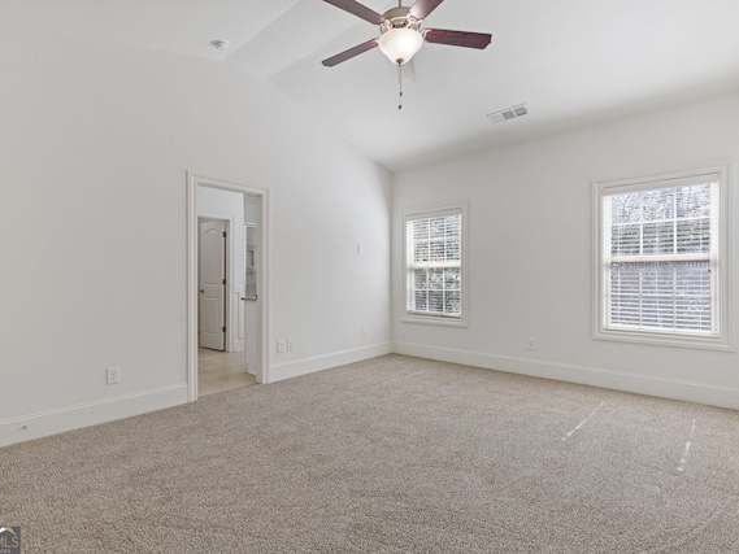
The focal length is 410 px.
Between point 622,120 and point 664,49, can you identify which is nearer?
point 664,49

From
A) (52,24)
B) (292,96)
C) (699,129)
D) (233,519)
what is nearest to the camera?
(233,519)

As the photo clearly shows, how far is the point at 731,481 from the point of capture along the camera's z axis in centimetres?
245

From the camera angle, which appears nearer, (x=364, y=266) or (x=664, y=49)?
(x=664, y=49)

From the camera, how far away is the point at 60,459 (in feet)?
8.44

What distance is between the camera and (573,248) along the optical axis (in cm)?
456

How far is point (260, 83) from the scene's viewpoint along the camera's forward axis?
4390 millimetres

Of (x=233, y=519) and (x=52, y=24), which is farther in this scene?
(x=52, y=24)

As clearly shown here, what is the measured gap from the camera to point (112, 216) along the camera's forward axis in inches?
130

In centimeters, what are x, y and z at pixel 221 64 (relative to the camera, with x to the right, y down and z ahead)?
(-147, -211, 403)

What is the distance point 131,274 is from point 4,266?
833mm

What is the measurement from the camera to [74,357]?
10.2 ft

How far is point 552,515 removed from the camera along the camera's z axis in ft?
6.77

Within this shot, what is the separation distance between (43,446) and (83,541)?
1395mm

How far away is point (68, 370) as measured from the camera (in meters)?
3.09

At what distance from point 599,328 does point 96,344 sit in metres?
4.73

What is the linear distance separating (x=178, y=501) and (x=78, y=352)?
1.74m

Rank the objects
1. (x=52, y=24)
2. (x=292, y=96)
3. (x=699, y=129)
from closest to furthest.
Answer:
1. (x=52, y=24)
2. (x=699, y=129)
3. (x=292, y=96)

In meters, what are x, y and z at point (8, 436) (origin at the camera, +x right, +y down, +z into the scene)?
(-2.54, 1.12, 2.80)

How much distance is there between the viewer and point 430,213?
5769 mm

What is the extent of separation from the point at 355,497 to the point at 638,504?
1.47m

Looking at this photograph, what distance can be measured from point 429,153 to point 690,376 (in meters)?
3.69

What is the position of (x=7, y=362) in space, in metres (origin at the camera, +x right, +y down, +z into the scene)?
(-2.56, 0.60, 2.81)
